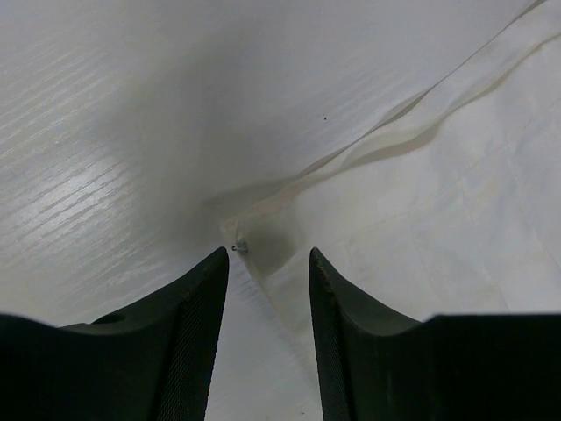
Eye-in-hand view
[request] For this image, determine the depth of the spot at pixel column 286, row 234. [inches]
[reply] around 7 inches
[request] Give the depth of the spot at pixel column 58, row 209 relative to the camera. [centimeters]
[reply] around 14 centimeters
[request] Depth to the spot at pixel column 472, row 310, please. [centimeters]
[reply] around 22 centimeters
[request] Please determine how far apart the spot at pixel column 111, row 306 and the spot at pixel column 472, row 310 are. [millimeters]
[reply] around 210 millimeters
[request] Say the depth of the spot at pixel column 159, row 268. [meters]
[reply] around 0.16 meters
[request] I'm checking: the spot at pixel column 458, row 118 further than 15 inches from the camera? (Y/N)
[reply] N
